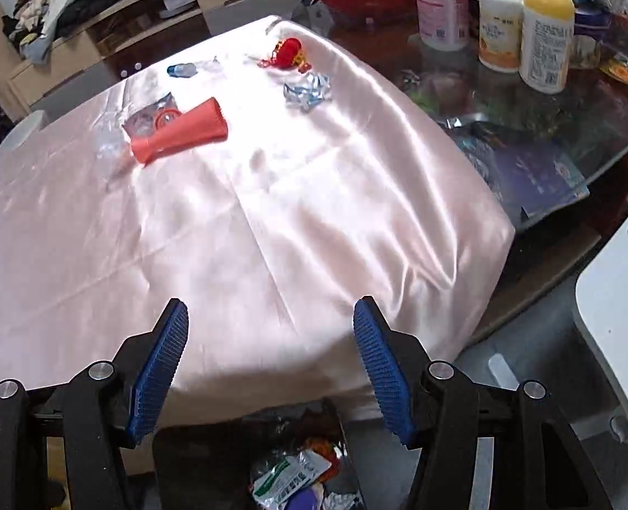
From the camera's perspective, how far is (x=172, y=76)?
0.41 meters

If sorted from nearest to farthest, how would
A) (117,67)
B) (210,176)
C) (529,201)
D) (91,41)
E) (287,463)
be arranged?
1. (210,176)
2. (529,201)
3. (287,463)
4. (91,41)
5. (117,67)

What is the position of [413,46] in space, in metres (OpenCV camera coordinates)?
(0.127, -0.242, 0.337)

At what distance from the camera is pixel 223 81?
1.153ft

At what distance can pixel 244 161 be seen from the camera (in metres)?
0.26

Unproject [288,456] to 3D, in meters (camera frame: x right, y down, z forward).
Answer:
(-0.026, 0.289, 0.423)

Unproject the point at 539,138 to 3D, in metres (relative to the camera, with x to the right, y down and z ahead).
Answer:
(0.325, -0.150, 0.380)

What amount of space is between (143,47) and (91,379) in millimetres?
1739

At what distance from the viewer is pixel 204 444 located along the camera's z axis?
0.37 m

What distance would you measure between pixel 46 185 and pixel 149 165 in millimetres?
181

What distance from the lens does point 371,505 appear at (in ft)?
1.32

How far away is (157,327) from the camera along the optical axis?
0.10 m

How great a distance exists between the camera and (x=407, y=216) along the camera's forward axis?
194 mm

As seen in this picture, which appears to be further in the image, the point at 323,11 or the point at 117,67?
the point at 117,67

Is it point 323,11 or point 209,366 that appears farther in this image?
point 323,11

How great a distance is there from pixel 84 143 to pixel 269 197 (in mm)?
314

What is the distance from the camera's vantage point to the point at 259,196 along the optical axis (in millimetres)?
231

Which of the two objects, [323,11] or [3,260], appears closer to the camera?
[3,260]

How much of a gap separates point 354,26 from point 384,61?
0.13 metres

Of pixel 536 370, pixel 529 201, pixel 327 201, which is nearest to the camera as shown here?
pixel 327 201

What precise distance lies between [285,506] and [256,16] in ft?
5.51

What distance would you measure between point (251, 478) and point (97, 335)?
0.37 m

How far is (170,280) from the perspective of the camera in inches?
8.08
